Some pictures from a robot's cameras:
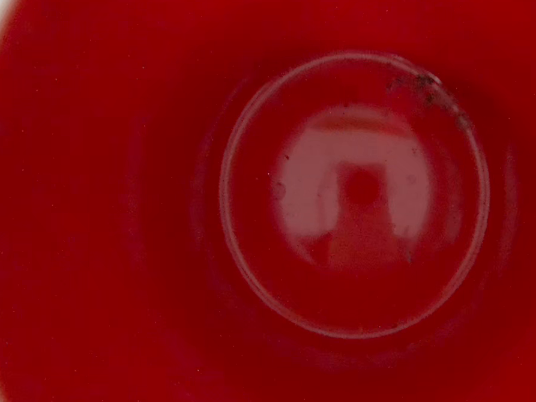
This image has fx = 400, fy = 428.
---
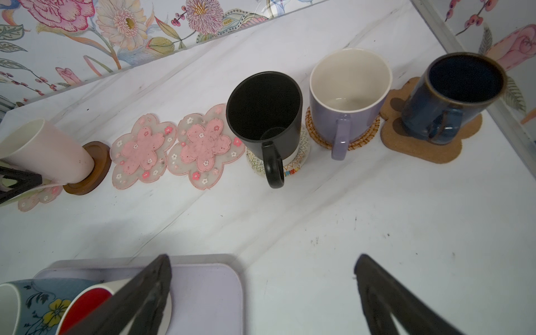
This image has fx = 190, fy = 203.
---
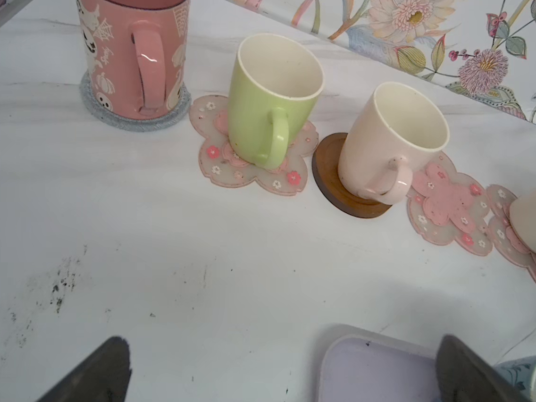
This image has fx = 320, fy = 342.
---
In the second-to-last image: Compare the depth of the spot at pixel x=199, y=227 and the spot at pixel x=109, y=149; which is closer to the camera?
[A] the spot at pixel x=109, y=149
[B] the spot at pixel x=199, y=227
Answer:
B
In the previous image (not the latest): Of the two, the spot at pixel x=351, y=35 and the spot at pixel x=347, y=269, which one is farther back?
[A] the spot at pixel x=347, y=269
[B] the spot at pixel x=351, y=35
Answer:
B
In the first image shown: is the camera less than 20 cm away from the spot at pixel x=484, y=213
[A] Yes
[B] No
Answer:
A
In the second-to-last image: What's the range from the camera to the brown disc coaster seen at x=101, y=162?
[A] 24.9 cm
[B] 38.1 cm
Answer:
B
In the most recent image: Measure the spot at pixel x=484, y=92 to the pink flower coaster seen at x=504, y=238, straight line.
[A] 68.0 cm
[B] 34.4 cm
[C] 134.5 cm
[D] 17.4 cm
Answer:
B
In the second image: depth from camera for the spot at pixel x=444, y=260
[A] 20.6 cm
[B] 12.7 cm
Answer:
A
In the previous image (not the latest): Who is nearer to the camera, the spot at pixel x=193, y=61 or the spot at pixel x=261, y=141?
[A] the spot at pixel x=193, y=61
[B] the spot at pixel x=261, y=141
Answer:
B
